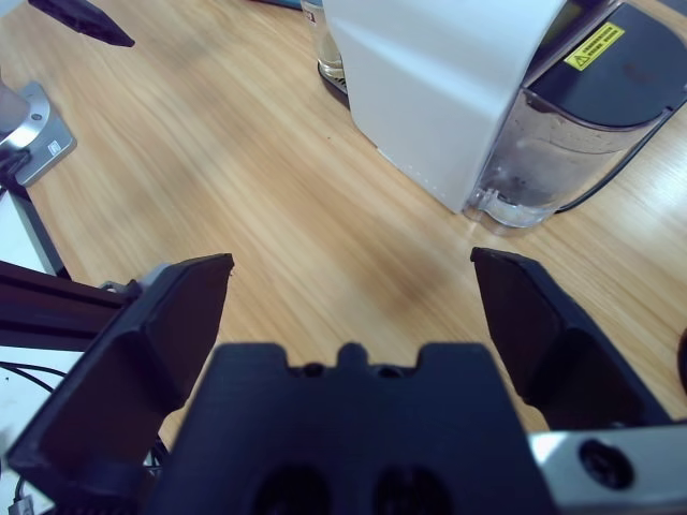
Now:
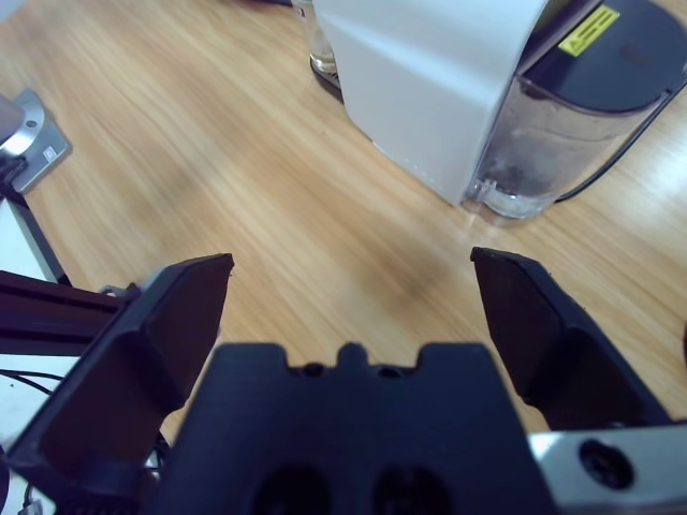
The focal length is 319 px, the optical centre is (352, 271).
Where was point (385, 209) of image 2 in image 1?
[387, 214]
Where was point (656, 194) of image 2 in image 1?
[654, 209]
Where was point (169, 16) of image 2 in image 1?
[178, 16]
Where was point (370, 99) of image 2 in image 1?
[376, 105]
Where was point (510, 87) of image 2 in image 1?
[516, 99]
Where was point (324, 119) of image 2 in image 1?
[330, 123]
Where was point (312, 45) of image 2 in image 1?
[321, 50]
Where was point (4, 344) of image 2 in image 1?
[4, 336]
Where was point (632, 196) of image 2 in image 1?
[631, 210]
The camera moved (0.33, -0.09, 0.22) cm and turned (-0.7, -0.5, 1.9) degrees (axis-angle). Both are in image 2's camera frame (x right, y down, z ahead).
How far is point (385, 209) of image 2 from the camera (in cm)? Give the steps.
In image 1: (387, 214)
Lens distortion: small
With the camera's turn undone = (387, 214) rotated by (0.7, 0.5, -1.9) degrees = (388, 209)
Disparity in x = 388 - 385 = 3 px, too small to triangulate
Depth ≈ 35.2 cm
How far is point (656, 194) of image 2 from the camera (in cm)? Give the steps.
In image 1: (654, 209)
Lens distortion: too large to triangulate
Depth ≈ 31.3 cm
